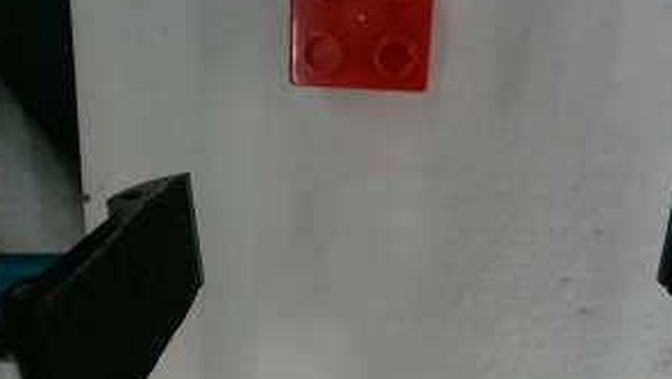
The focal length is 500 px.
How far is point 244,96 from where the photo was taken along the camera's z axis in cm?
15.0

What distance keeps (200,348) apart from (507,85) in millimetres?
133

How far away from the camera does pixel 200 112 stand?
15.2 cm

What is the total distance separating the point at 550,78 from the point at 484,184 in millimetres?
38

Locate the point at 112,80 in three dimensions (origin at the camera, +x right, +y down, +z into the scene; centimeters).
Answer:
(-6.6, -3.3, 15.1)

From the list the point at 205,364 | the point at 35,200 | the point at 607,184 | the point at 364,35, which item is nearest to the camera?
the point at 364,35

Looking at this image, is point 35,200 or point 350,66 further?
point 35,200

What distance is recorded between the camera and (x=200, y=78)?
149mm

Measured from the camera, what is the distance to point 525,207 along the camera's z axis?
155 mm

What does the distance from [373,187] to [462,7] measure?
0.060 m

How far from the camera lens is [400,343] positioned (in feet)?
0.559

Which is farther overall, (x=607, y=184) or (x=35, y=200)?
(x=35, y=200)

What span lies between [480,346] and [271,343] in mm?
72

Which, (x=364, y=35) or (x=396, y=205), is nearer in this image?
(x=364, y=35)

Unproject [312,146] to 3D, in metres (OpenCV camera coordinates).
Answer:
(-0.007, -0.013, 0.153)

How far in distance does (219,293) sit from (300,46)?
0.287ft

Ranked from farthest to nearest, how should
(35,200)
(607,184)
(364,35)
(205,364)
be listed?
1. (35,200)
2. (205,364)
3. (607,184)
4. (364,35)

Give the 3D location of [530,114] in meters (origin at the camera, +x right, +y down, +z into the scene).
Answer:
(0.060, -0.023, 0.147)

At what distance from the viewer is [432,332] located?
0.554 feet

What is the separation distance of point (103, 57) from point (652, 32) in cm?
16.3

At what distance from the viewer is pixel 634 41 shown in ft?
0.456

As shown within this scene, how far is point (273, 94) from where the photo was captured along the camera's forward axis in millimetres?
149

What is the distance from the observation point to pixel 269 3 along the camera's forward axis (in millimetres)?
142
